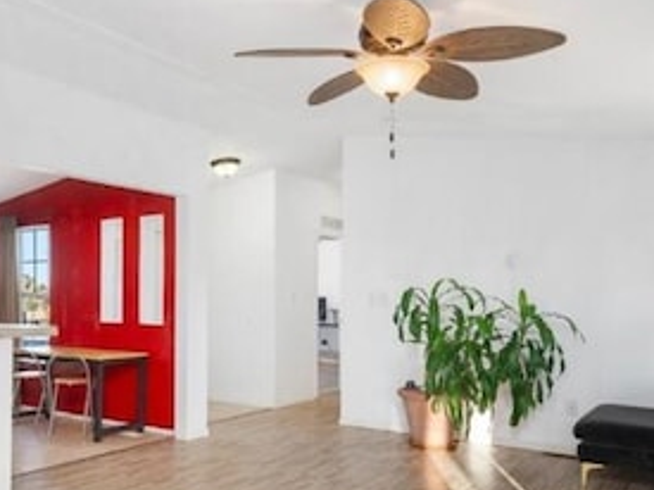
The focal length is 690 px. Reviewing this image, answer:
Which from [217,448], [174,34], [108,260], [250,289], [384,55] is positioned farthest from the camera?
[250,289]

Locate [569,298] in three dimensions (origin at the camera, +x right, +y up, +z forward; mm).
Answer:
(2054, -479, 6071)

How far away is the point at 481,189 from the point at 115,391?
12.8 ft

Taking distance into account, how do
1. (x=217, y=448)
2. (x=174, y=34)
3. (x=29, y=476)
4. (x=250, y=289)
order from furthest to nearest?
(x=250, y=289)
(x=217, y=448)
(x=29, y=476)
(x=174, y=34)

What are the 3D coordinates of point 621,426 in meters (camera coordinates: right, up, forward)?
(1.93, -1.22, 4.64)

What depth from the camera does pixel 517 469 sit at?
17.3 feet

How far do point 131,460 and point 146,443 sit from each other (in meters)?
0.55

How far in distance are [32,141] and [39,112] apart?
216mm

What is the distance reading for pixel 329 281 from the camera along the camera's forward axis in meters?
14.2

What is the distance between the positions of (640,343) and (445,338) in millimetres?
1590

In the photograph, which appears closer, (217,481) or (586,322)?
(217,481)

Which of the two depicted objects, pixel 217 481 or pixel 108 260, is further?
pixel 108 260

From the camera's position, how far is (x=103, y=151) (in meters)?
5.11

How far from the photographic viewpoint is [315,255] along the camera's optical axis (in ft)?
27.6

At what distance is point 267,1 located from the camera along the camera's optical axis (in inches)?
132

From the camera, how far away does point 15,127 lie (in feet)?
14.5

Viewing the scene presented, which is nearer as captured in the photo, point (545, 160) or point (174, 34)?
point (174, 34)

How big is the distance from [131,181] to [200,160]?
0.87 metres

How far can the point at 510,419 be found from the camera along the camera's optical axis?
5989mm

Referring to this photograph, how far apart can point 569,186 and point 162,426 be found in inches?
163

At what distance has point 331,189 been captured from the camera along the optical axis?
29.0ft

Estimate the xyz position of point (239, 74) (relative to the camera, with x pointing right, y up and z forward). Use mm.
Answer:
(-588, 1092, 4567)

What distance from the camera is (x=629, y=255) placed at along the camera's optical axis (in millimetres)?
5962
